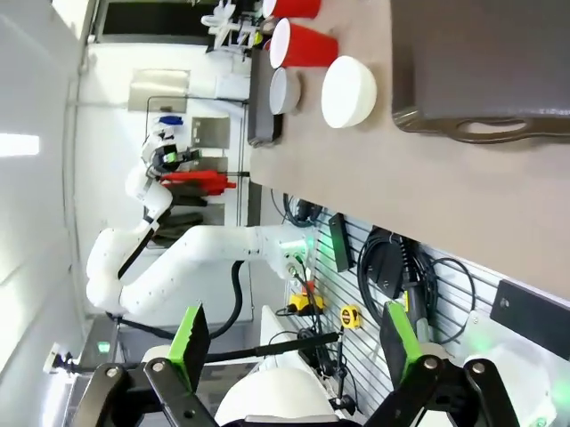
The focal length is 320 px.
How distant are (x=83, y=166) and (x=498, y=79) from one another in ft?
15.63

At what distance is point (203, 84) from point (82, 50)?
1864 mm

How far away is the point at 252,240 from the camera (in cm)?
98.3

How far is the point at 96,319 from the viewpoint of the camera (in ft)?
14.92

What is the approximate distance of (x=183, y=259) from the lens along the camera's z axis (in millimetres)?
923

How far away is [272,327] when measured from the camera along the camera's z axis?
1.20 metres

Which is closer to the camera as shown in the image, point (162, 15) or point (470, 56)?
point (470, 56)

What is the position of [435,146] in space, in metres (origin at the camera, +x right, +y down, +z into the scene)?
(0.178, -0.088, 0.347)

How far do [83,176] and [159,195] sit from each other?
3744 millimetres

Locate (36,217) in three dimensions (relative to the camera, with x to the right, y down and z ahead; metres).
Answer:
(-2.744, -0.032, 2.788)

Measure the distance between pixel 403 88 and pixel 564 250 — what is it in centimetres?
27.0

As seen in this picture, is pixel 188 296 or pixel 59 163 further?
pixel 188 296

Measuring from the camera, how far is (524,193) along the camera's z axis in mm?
241

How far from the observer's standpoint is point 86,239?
13.606 feet

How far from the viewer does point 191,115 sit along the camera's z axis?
13.347 feet

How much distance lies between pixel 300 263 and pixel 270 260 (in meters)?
0.10

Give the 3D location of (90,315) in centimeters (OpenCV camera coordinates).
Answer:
(-321.5, 156.3, 446.5)

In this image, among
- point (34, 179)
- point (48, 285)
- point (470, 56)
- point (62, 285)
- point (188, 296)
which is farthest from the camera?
point (188, 296)

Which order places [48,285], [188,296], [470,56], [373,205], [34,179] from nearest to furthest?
1. [470,56]
2. [373,205]
3. [34,179]
4. [48,285]
5. [188,296]

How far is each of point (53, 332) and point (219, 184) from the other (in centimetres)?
301.0

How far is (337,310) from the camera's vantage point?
2.819 ft

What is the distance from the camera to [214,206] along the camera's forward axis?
4.61 metres

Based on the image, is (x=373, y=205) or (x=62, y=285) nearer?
(x=373, y=205)
